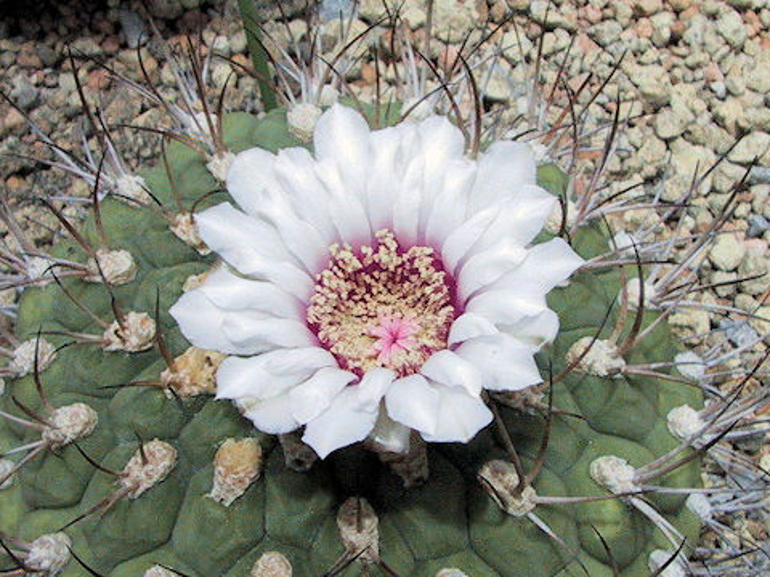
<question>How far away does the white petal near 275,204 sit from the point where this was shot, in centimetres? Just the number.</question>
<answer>17.9</answer>
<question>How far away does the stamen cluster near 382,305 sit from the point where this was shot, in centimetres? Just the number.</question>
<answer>19.0</answer>
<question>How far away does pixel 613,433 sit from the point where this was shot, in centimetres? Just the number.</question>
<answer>20.1</answer>
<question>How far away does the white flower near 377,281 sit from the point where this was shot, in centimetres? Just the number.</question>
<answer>19.0</answer>
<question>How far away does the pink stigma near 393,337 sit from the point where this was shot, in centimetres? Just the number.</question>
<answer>18.4</answer>
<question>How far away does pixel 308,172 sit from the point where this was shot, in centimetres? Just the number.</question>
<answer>18.1</answer>
